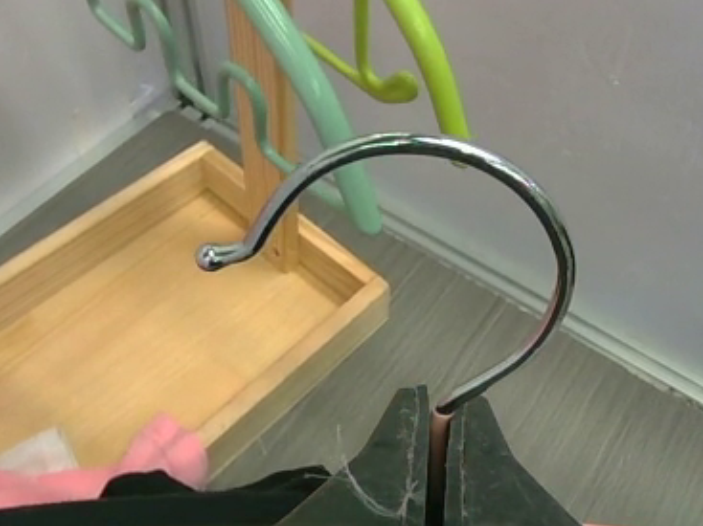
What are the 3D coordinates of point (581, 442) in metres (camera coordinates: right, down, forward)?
(0.190, 0.149, 0.598)

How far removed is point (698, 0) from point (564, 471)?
0.360 m

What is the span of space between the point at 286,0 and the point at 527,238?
0.353m

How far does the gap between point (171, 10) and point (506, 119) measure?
36.4cm

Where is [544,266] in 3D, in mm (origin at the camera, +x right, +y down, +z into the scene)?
(192, 4, 729)

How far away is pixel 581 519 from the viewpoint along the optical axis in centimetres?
55.8

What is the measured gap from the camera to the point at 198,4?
0.788 metres

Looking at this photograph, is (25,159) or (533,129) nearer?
(533,129)

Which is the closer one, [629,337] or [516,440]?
[516,440]

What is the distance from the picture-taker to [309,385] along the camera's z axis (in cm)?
61.7

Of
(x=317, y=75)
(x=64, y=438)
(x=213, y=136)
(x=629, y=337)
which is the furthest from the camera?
(x=213, y=136)

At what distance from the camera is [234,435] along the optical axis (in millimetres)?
568

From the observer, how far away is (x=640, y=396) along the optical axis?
62.4 cm

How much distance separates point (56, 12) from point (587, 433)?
0.583 metres

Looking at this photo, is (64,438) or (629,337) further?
(629,337)

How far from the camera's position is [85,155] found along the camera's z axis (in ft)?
2.619

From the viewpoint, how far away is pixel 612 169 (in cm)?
60.2

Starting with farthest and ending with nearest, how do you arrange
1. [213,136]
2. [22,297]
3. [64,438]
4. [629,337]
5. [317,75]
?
[213,136]
[629,337]
[22,297]
[64,438]
[317,75]

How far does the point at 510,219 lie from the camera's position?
71.6 centimetres

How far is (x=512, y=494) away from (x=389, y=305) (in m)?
0.592

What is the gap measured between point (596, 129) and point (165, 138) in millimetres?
449

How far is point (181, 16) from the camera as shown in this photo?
2.612ft

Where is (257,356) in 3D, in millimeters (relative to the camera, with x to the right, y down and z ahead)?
(-77, 79, 641)
